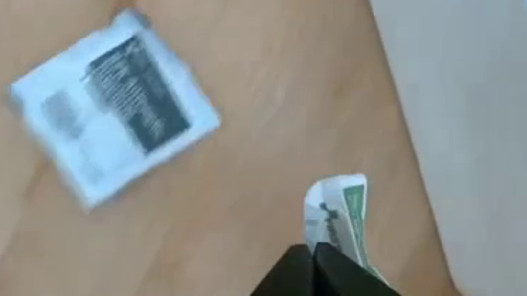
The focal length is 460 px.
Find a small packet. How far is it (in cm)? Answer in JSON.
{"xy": [114, 106], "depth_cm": 15.6}
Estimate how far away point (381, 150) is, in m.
0.18
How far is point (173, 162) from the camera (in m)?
0.17
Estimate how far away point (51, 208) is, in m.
0.16
